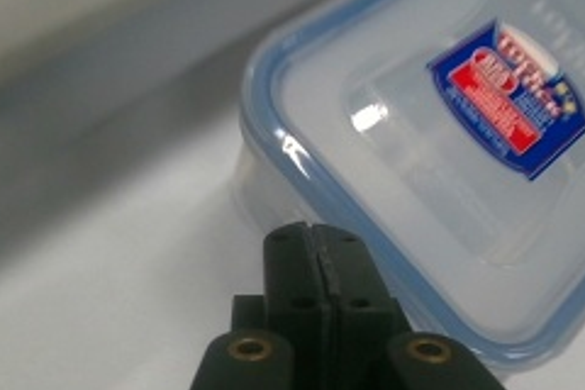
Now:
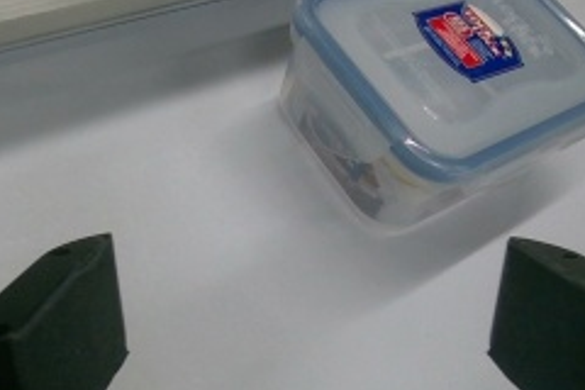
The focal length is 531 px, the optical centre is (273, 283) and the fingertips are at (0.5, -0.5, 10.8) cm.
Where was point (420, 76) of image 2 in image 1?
[463, 200]
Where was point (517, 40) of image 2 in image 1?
[578, 74]
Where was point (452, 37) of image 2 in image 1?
[490, 99]
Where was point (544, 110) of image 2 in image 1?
out of view
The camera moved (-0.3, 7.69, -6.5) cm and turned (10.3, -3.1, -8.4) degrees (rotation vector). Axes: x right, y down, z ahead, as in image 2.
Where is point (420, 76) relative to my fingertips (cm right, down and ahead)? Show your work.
In image 1: (463, 200)
Lens distortion: small
With the camera's turn undone = (463, 200) rotated by (-10.3, 3.1, 8.4) degrees = (498, 326)
Disparity in y = 326 - 76 = 250 px
Pixels from centre = 326 - 283 = 43 px
Depth = (focal length * move down - pixels from centre * move ahead) / disparity = (531 * 7.69 - 43 * (-6.5)) / 250 = (4083.39 - (-279.5)) / 250 = 4362.89 / 250 = 17.5 cm
Right of the camera = (x - centre x) * depth / focal length = (420 - 273) * 17.5 / 531 = 4.8 cm
Down from the camera = (y - centre y) * depth / focal length = (76 - 283) * 17.5 / 531 = -6.8 cm
Offset = (right, down, depth) - fingertips = (4.8, -6.8, 17.5) - (0.5, -0.5, 10.8) = (4.3, -6.3, 6.7) cm
If I closed now, would that point be between the fingertips? no
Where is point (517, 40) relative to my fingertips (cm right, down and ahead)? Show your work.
In image 1: (578, 74)
Lens distortion: small
With the camera's turn undone = (578, 74) rotated by (-10.3, 3.1, 8.4) degrees = (623, 220)
Disparity in y = 220 - 40 = 180 px
Pixels from centre = 220 - 283 = -63 px
Depth = (focal length * move down - pixels from centre * move ahead) / disparity = (531 * 7.69 - (-63) * (-6.5)) / 180 = (4083.39 - 409.5) / 180 = 3673.89 / 180 = 20.4 cm
Right of the camera = (x - centre x) * depth / focal length = (517 - 273) * 20.4 / 531 = 9.4 cm
Down from the camera = (y - centre y) * depth / focal length = (40 - 283) * 20.4 / 531 = -9.3 cm
Offset = (right, down, depth) - fingertips = (9.4, -9.3, 20.4) - (0.5, -0.5, 10.8) = (8.9, -8.8, 9.6) cm
If I closed now, would that point be between the fingertips? no
